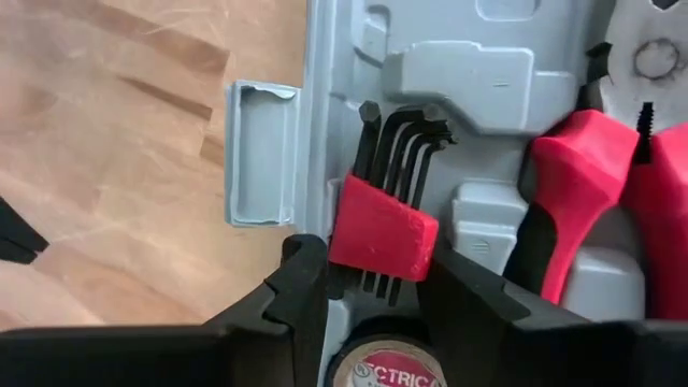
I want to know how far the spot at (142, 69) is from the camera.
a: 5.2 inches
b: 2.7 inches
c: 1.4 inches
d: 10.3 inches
a
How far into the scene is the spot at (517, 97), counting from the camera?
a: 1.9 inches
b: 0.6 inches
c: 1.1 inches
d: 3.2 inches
d
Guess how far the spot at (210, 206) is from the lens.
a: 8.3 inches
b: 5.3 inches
b
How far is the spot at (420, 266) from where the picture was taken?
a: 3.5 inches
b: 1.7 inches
a
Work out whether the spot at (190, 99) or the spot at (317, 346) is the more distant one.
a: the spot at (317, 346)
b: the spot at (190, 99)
b
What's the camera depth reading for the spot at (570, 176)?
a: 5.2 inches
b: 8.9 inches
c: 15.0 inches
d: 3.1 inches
d
